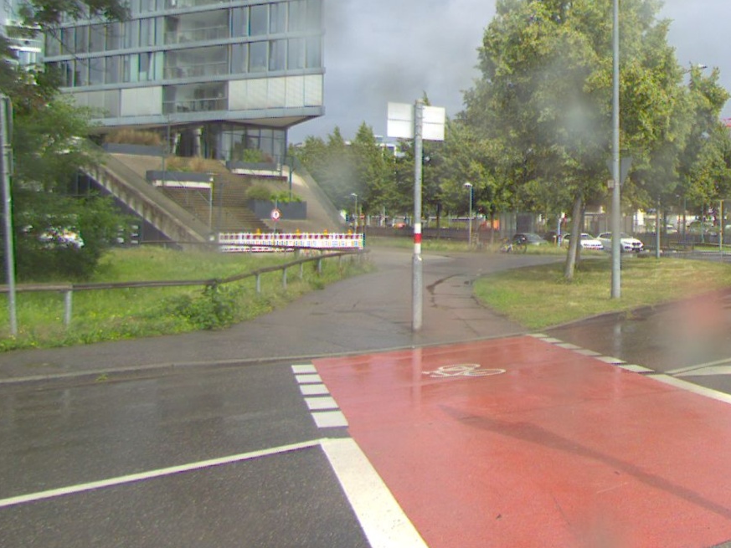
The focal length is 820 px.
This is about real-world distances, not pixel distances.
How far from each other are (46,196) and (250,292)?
37.7 feet

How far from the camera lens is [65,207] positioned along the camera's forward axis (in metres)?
23.6

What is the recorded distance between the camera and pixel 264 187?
55426 mm

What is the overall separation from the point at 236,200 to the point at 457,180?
19.3 metres

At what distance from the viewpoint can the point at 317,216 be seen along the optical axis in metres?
51.3

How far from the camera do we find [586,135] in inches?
848

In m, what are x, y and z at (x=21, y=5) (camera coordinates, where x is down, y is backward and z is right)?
(-4.26, -14.27, -5.57)

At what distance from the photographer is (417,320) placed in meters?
12.9

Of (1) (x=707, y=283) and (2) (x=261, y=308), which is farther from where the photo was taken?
(1) (x=707, y=283)

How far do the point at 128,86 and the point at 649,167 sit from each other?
5450cm

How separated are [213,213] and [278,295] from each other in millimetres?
36454

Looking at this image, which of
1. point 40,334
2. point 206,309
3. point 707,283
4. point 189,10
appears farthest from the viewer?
point 189,10

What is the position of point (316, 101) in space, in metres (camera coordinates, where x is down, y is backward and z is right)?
(-12.94, -64.88, -3.75)

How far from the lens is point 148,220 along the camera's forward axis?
52.7 metres

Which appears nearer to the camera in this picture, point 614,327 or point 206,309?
point 206,309

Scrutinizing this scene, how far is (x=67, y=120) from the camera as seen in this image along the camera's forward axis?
26.5m

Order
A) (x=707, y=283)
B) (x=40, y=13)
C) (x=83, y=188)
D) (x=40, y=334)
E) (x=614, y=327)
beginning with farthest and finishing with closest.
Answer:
(x=83, y=188) → (x=707, y=283) → (x=614, y=327) → (x=40, y=13) → (x=40, y=334)

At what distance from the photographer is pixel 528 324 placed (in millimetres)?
13348

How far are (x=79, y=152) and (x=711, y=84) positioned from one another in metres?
21.8

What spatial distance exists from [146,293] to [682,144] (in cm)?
2288

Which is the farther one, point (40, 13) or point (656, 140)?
point (656, 140)

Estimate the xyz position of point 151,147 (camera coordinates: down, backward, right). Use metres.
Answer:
(-9.17, -64.29, -15.67)

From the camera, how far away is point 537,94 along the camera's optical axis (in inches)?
871
